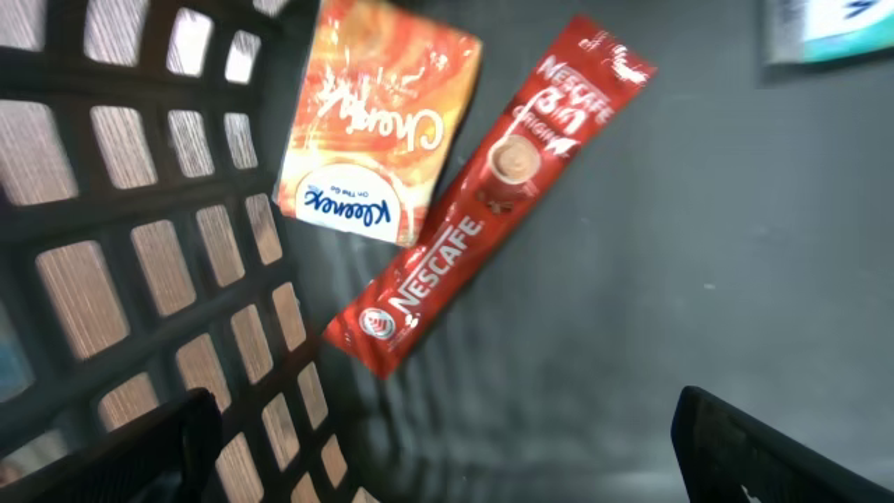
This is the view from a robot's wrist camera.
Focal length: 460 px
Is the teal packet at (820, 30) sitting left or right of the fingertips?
right
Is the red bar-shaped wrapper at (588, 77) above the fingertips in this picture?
yes
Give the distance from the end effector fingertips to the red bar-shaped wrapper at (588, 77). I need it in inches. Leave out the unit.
4.8
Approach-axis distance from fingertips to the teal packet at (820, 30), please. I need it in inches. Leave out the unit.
2.8
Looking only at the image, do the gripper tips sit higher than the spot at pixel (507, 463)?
yes
